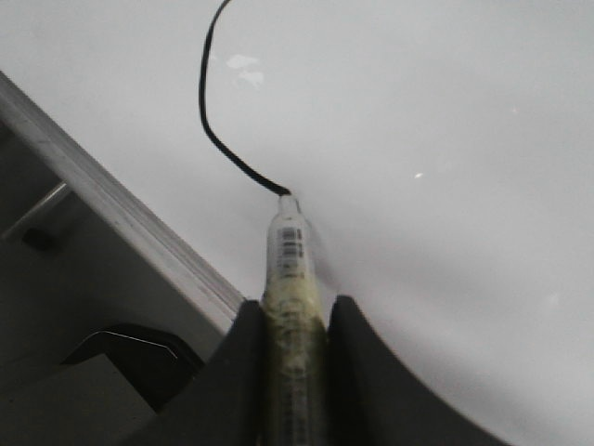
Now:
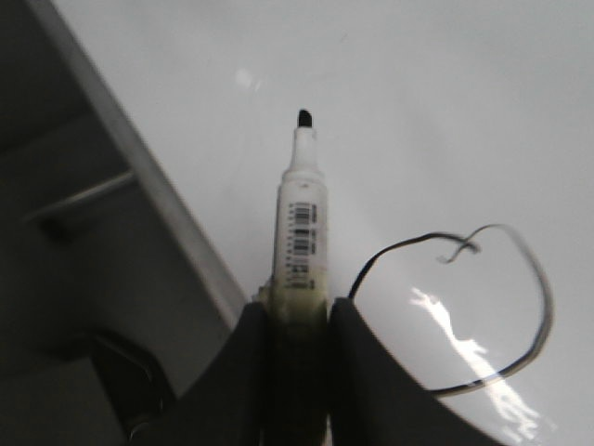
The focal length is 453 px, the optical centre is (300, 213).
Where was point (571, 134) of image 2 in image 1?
out of view
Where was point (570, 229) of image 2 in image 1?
out of view
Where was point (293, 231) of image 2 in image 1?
moved
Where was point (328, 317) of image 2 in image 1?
on the gripper
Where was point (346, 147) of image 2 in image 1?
out of view
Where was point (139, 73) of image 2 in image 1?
out of view
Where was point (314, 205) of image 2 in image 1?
moved
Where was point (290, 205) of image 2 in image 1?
moved
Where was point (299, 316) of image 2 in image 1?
moved
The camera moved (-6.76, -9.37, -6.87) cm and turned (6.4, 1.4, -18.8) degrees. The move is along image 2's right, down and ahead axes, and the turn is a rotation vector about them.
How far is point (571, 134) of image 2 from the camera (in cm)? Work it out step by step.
In image 1: out of view, so can't triangulate
Depth ~ 20.6 cm
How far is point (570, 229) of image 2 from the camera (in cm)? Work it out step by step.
In image 1: out of view, so can't triangulate
Depth ~ 20.6 cm
